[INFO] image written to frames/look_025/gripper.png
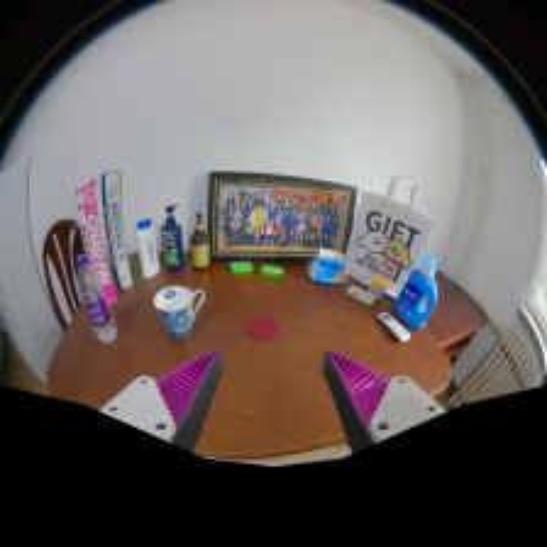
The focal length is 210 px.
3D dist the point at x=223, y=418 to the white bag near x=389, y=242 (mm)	733
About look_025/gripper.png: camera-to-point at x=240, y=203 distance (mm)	770
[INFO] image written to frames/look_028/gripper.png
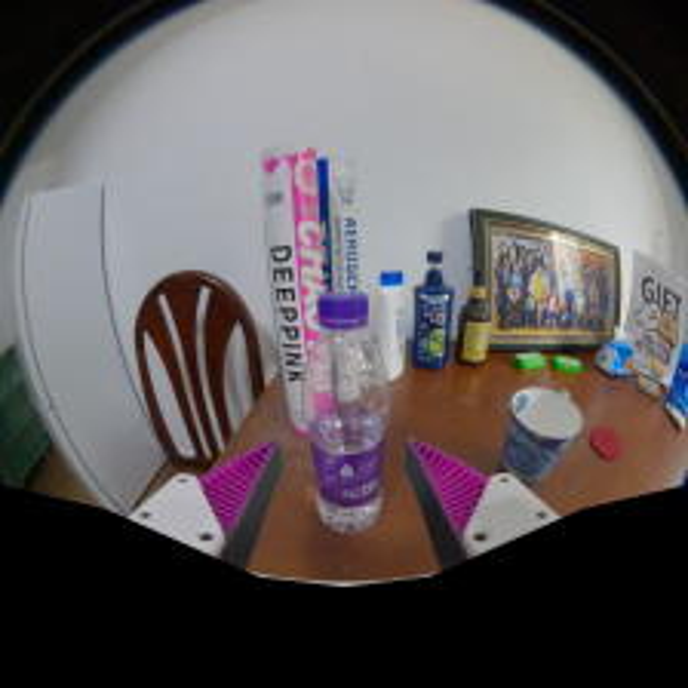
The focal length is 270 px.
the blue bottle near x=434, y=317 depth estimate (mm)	493
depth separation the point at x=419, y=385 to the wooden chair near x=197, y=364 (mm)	147
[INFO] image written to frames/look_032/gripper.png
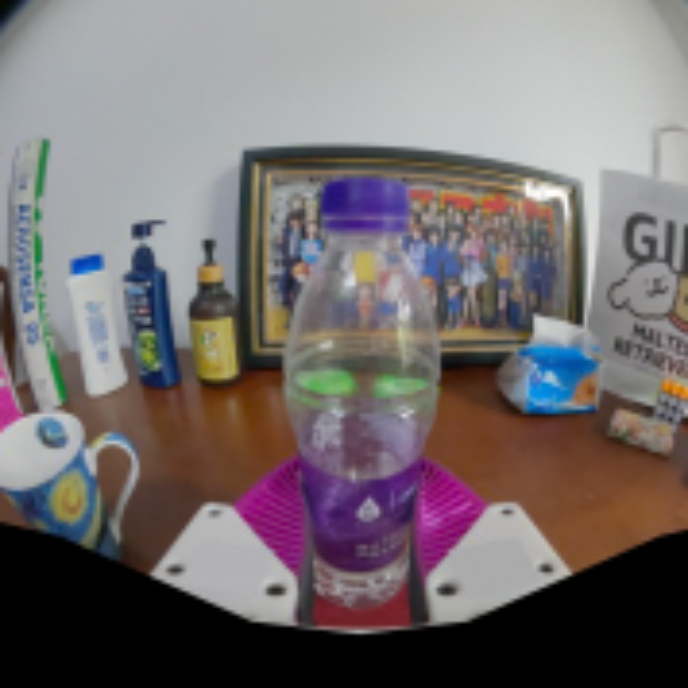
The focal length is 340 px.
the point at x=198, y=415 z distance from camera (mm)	386
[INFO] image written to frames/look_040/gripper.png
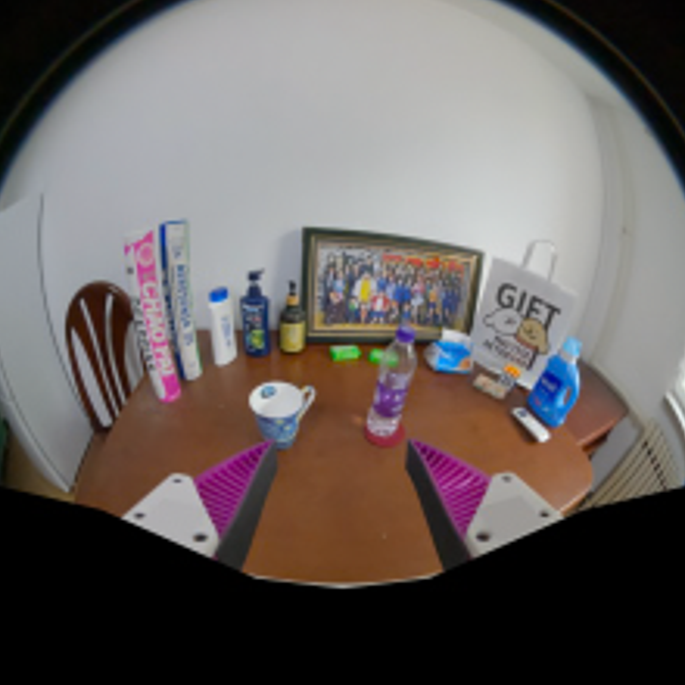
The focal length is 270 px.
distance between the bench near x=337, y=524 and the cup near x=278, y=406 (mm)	237
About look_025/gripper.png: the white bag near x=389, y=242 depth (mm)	687
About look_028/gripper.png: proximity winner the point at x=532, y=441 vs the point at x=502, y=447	point at x=532, y=441
